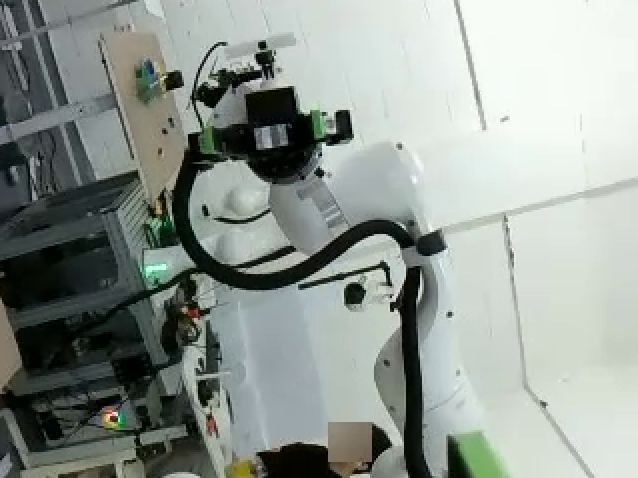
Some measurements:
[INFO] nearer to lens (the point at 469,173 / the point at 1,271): the point at 1,271
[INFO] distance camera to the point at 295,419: 8.2 feet
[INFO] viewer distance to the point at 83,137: 13.0 feet
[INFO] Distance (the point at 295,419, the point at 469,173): 7.1 feet
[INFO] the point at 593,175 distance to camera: 13.8 feet
